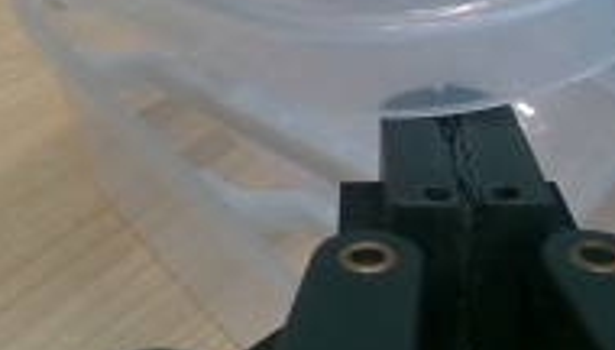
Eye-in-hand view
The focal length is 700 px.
What distance is pixel column 571, row 251 from the camera at in meters? Digits only. Answer: 0.073
What distance is pixel column 101, row 254 from the camera at in meters? Digits only. Answer: 0.267
What distance is pixel column 428, row 144 from the camera at in meters? Digits only. Answer: 0.093
